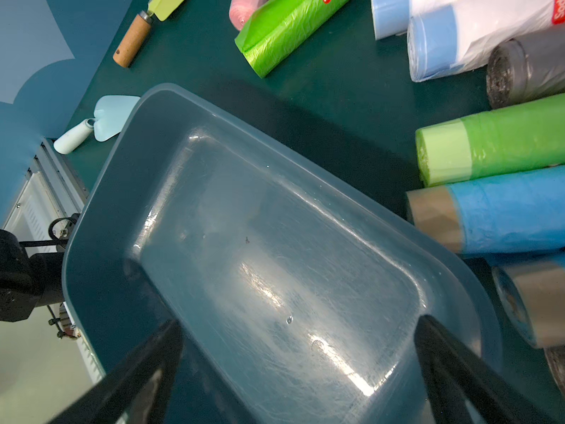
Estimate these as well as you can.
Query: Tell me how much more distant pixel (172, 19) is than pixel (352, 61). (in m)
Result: About 0.130 m
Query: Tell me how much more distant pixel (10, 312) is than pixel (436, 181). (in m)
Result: About 0.111 m
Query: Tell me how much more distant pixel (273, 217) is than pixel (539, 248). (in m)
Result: About 0.107 m
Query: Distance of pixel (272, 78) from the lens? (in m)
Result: About 0.275 m
